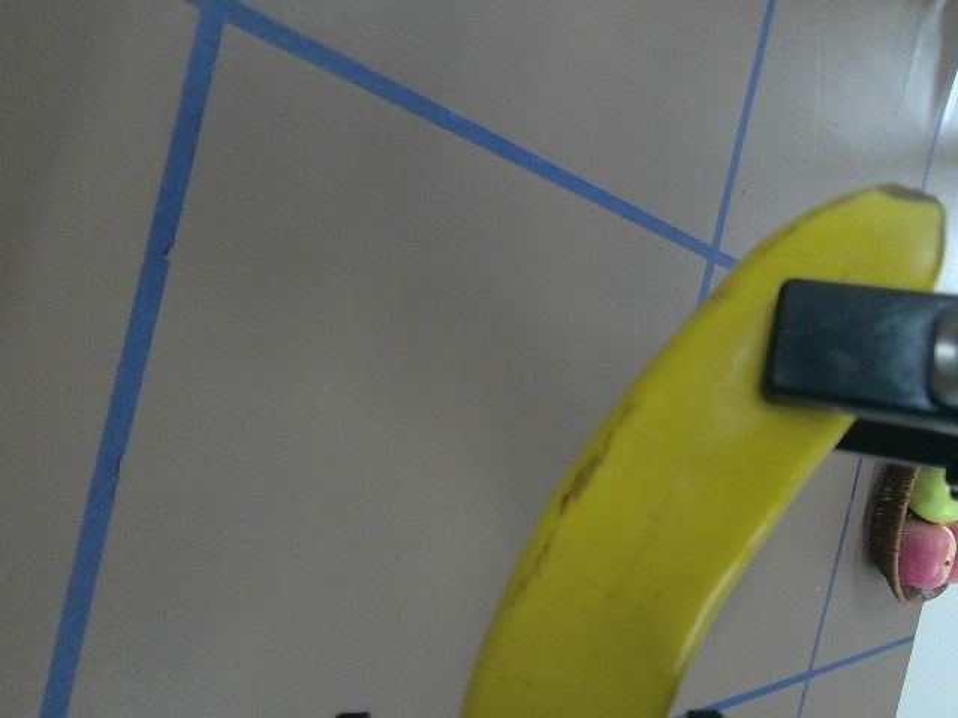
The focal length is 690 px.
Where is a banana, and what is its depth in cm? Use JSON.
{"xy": [647, 537], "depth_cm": 11.8}
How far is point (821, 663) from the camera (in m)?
0.832
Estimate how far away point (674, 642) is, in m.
0.114
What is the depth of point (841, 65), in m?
0.623
